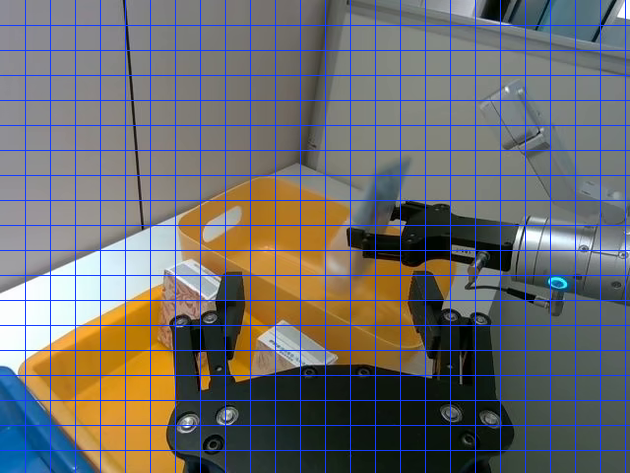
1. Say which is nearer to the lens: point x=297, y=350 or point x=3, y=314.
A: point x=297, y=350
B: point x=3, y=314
A
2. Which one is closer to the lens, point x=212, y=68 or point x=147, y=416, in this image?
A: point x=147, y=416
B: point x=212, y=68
A
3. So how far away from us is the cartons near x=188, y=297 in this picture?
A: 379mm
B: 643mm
A
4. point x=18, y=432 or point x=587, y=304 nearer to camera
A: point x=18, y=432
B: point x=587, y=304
A
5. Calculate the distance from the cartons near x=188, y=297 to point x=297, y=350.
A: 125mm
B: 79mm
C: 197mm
A
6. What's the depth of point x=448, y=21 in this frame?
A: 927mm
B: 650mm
B
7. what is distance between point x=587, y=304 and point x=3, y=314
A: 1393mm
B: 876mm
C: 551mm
B
